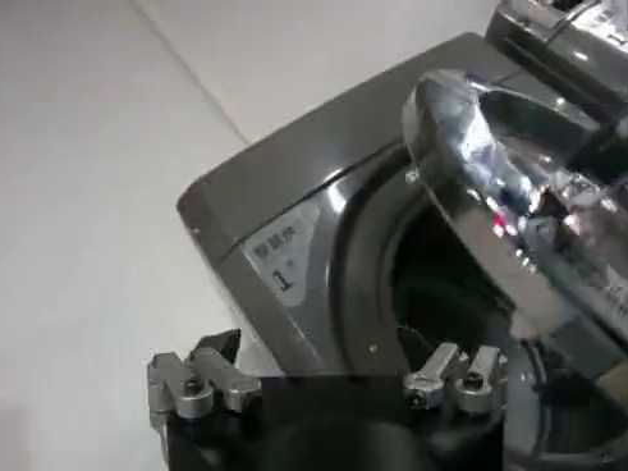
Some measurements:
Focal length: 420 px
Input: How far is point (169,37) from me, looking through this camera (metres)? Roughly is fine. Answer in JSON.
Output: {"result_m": 1.98}
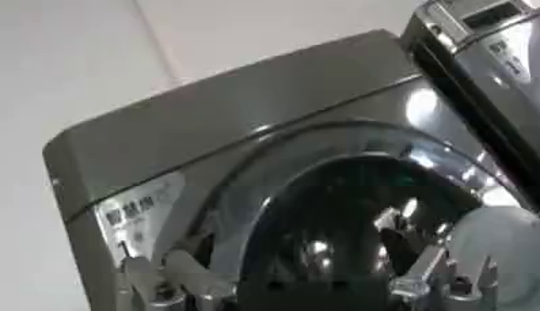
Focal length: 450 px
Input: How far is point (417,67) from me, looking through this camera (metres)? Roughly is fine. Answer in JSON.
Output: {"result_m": 0.85}
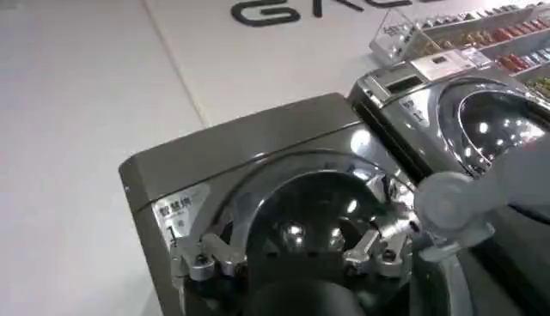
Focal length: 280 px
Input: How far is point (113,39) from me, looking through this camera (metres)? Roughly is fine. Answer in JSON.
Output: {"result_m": 1.99}
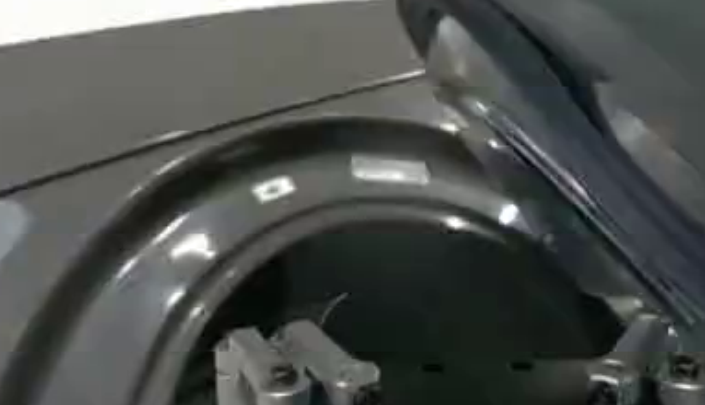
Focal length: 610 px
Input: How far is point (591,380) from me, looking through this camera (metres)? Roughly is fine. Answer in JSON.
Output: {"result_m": 0.17}
